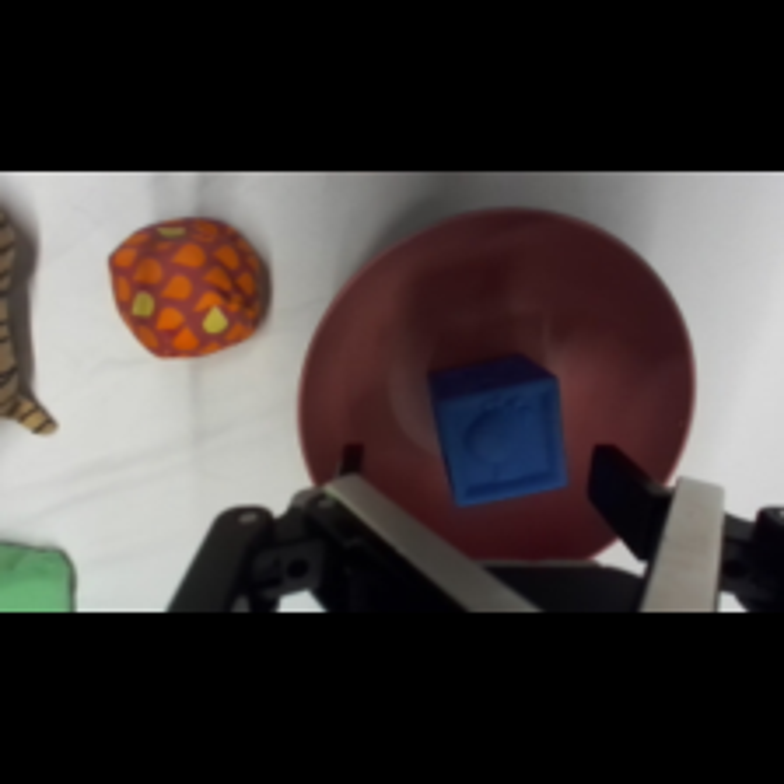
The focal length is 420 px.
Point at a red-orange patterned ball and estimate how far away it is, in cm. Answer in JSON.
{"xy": [187, 285], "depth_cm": 17.5}
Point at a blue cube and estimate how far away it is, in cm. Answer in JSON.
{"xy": [498, 428], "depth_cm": 19.9}
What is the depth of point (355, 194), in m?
0.217
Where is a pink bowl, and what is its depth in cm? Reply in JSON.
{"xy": [603, 288], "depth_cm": 19.8}
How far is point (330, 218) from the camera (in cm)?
22.0
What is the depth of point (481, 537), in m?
0.234
